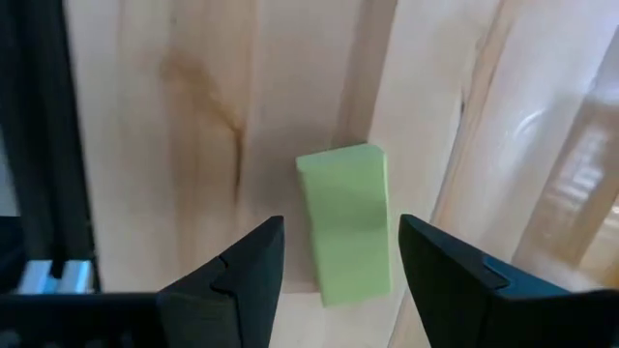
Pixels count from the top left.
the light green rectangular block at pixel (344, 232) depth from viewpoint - 0.12 m.
